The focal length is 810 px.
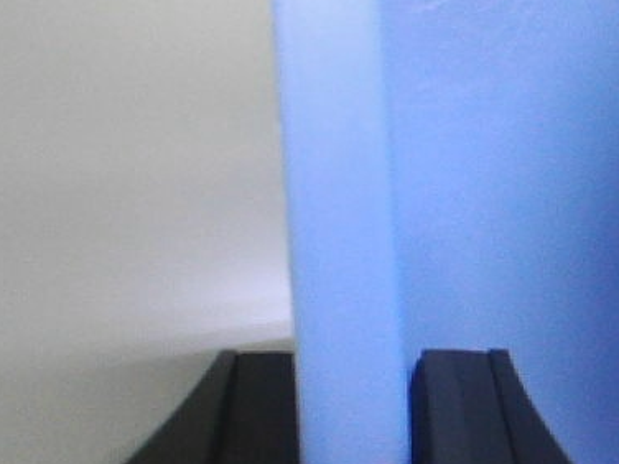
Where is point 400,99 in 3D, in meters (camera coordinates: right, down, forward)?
(0.019, -0.028, 0.168)

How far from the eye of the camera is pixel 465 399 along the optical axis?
0.095m

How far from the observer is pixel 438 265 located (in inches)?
6.81

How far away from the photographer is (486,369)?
0.334ft

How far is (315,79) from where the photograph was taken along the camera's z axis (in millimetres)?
87

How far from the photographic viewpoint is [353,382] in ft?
0.293

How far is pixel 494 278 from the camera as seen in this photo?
174 mm

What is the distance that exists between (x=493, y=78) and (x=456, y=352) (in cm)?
8.3

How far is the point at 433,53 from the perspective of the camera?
0.550ft

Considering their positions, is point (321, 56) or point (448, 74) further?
point (448, 74)

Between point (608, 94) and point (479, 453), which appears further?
point (608, 94)

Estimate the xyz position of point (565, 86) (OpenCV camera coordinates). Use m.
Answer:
(0.055, -0.031, 0.170)

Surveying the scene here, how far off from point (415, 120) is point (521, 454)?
0.314ft

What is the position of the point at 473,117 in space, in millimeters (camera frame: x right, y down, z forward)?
(35, -25, 171)

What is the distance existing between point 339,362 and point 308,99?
29 millimetres

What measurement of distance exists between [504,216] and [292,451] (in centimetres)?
9.8

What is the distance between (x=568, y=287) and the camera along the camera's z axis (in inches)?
6.86

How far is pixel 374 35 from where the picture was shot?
0.282 ft

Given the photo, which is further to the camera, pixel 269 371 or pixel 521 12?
pixel 521 12

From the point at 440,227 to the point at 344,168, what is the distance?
8.9 centimetres

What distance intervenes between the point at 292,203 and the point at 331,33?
0.019 metres
